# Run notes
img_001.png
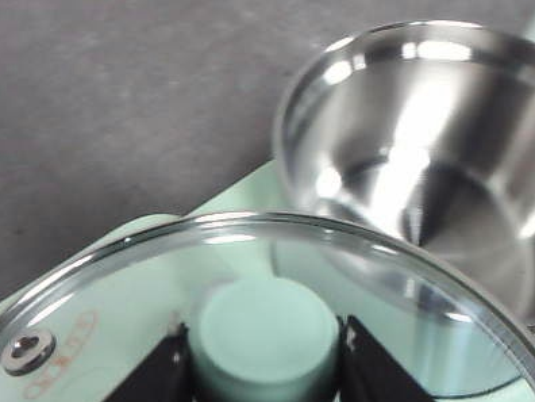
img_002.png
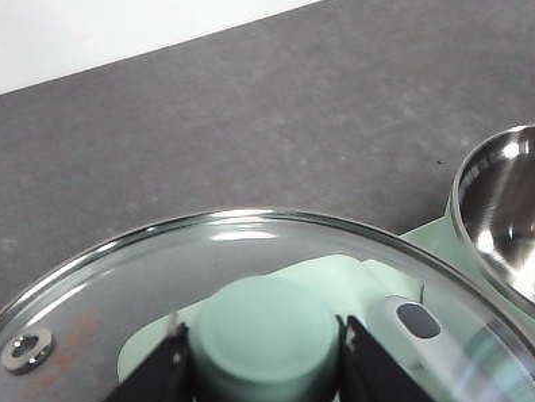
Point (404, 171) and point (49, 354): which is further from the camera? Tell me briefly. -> Point (404, 171).
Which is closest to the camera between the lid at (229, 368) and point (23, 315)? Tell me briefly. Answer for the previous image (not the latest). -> Closer: the lid at (229, 368)
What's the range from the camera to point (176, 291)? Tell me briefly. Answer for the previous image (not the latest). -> The camera is 0.181m from point (176, 291).
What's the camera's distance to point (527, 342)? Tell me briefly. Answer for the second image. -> It's roughly 0.166m from the lens.
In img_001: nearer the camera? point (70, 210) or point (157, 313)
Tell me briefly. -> The closer one is point (157, 313).
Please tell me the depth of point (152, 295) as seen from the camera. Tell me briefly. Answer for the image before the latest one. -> About 0.177m.
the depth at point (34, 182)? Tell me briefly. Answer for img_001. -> I'd estimate 0.409m.
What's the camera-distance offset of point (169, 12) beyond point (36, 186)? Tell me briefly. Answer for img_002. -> By about 0.121m.
